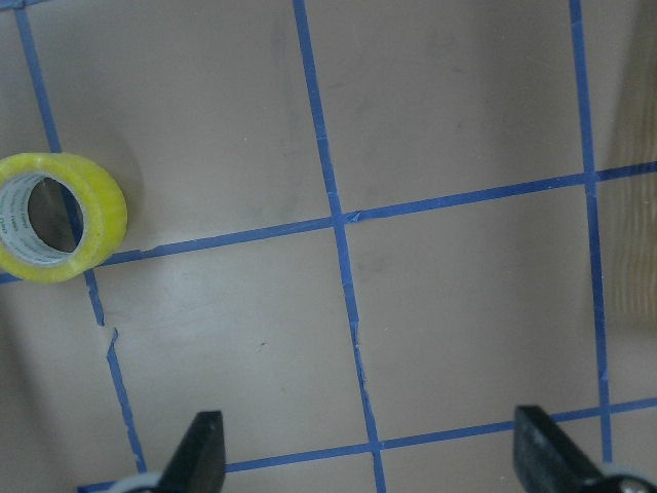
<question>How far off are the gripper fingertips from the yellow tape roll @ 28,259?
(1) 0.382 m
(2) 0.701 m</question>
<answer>1</answer>
